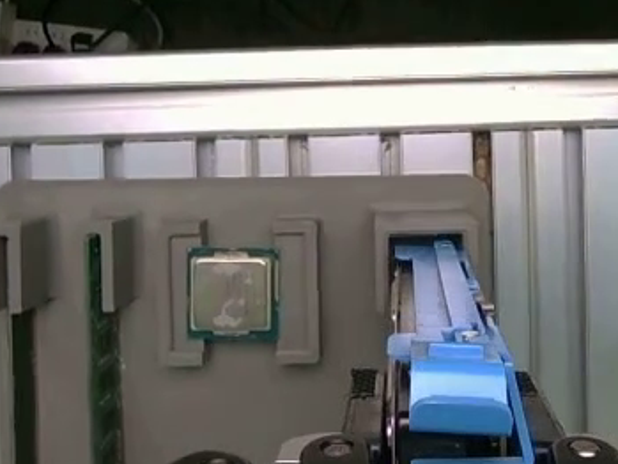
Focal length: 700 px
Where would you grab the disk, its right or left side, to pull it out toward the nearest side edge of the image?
right
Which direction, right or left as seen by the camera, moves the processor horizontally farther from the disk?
left
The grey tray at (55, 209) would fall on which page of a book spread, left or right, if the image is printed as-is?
left
